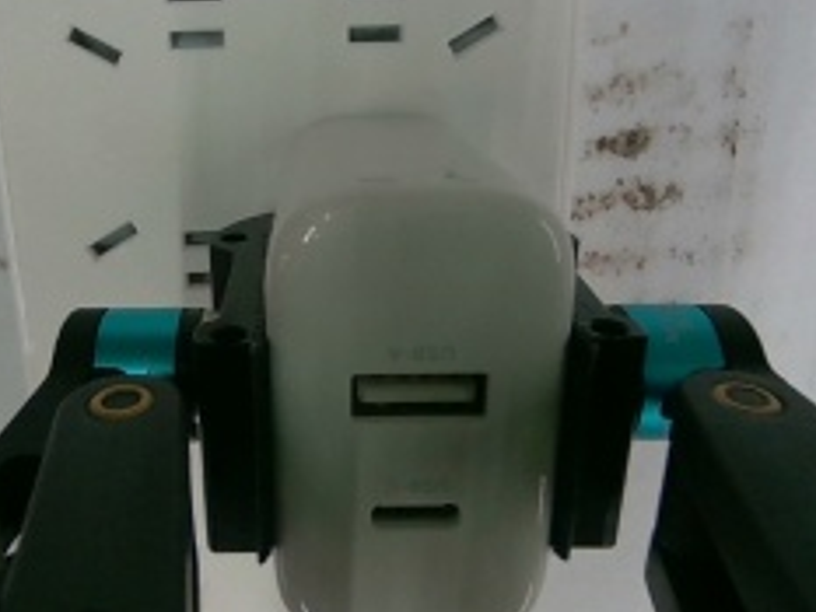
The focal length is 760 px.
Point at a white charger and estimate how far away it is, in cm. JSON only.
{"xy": [415, 340], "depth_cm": 7.3}
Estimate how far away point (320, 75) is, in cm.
10.9
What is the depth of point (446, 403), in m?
0.077
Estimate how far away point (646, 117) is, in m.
0.143
